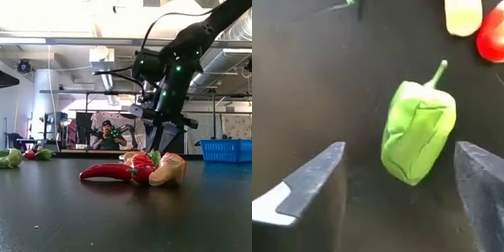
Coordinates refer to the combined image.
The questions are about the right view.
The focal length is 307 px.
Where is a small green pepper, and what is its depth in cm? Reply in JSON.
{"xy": [418, 129], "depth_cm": 11.5}
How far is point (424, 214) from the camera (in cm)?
13.4
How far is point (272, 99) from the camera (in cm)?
13.9
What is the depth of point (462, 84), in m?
0.135
